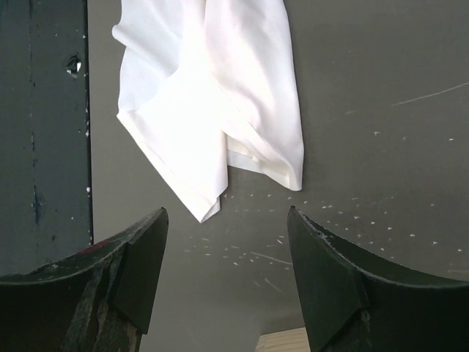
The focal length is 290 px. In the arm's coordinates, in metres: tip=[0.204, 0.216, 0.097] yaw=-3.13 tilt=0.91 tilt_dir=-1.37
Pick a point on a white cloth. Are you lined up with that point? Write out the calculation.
White cloth: at (209, 95)
Spot straight below the gripper: (253, 205)
Error right in the image ≈ -0.038 m
Error up in the image ≈ 0.089 m
Image right, in the arm's axes = (cos(yaw), sin(yaw)) = (cos(-3.13), sin(-3.13)) = (-1.000, -0.012)
Image up, in the arm's axes = (-sin(yaw), cos(yaw)) = (0.012, -1.000)
Move = error right × image right + error up × image up = -0.038 × (-1.000, -0.012) + 0.089 × (0.012, -1.000) = (0.039, -0.089) m
Target = tip + move = (0.204, 0.216) + (0.039, -0.089) = (0.243, 0.127) m
Length of the move = √(0.039² + (-0.089)²) = 0.097 m
Lined up (within 0.02 m)? 0.097 ≥ 0.02, so no
